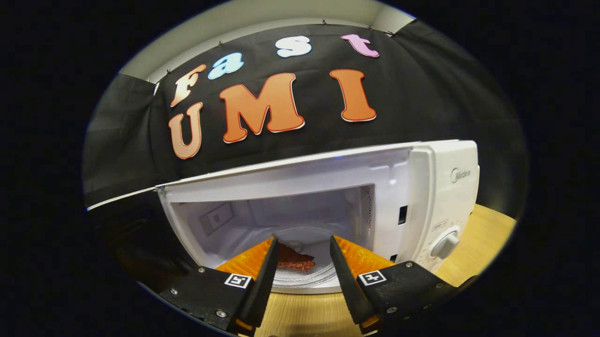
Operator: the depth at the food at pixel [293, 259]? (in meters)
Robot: 0.243 m.
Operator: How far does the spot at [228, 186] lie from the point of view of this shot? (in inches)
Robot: 5.3 in.
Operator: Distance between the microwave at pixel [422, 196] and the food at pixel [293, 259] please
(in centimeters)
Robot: 25.6 cm.
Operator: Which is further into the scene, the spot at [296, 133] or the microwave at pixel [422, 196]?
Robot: The spot at [296, 133].
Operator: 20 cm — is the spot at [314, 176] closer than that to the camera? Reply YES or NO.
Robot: YES.
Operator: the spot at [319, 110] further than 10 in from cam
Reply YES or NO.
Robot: YES.
